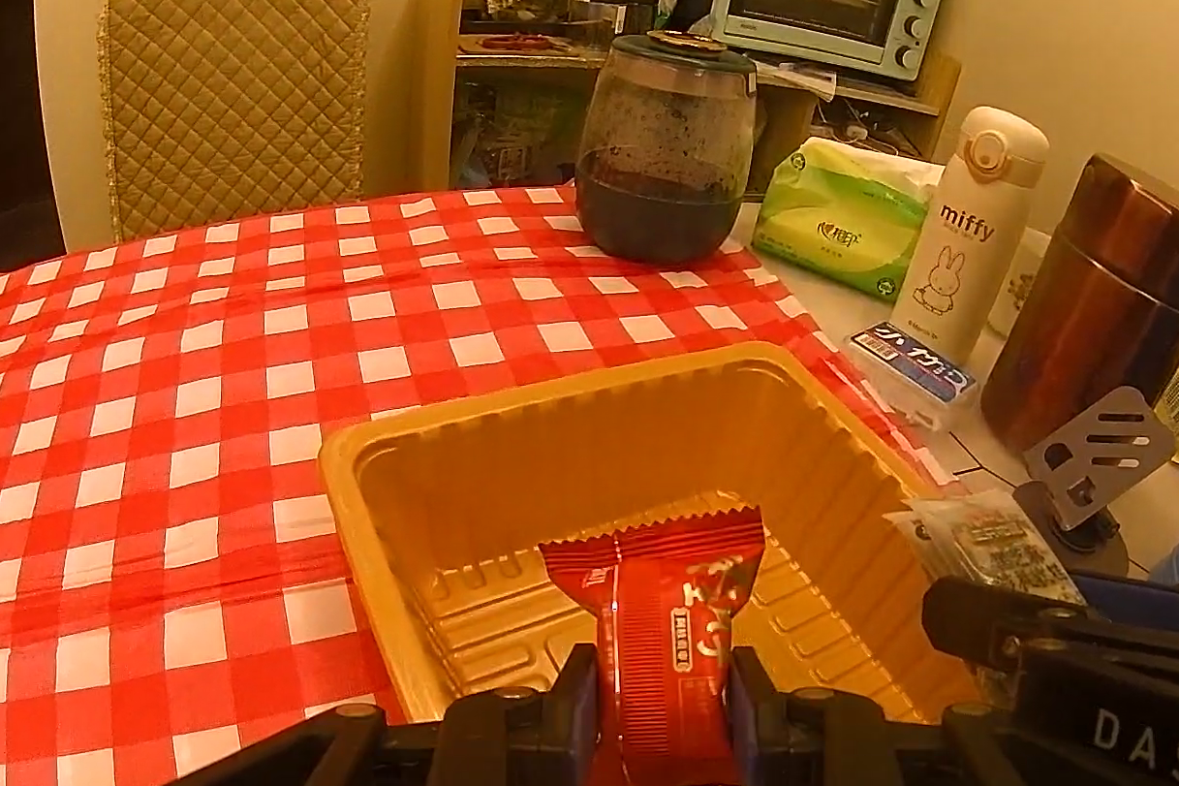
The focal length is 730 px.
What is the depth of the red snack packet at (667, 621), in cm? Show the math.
Real size ≈ 5.5 cm
Endpoints: (649, 526), (698, 784)
Size in the image = √((698 - 649)² + (784 - 526)²) = 263 px
Distance from the camera = focal length × real size / size in the image = 730 × 5.5 / 263 = 15.3 cm
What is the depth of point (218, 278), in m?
0.42
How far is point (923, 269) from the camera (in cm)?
46.2
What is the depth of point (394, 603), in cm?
19.8
